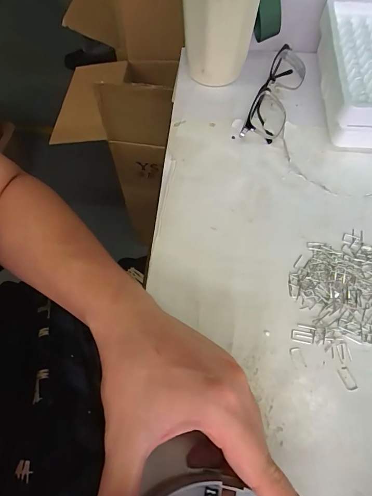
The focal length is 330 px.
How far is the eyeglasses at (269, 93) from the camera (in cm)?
37.0
